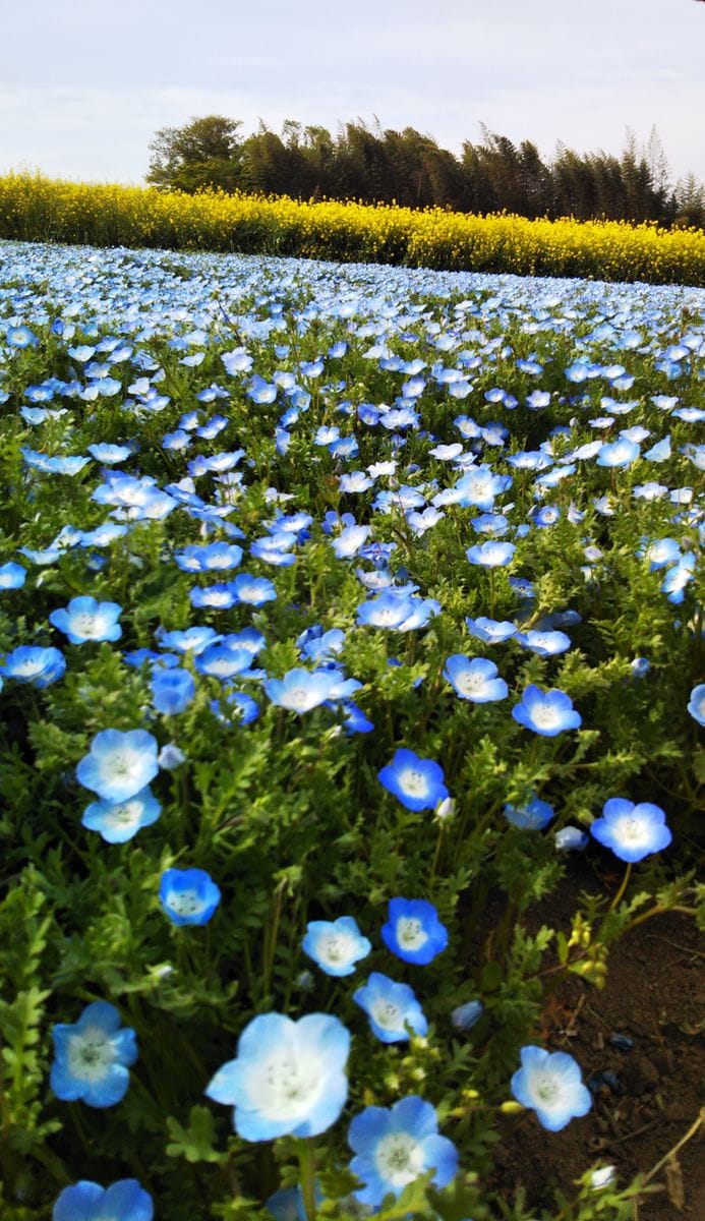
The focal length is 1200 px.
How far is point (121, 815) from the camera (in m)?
0.319
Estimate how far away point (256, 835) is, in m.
0.319
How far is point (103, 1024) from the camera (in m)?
0.289
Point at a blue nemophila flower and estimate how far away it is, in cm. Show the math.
Pixel: (286, 1076)
Edges: (233, 1117), (347, 1030)
Size in the image = sqrt((347 - 233)**2 + (1117 - 1030)**2) = 143 px
Physical size ~ 2.8 cm
Distance from the camera = focal length * physical size / size in the image = 1200 * 2.8 / 143 = 23.5 cm
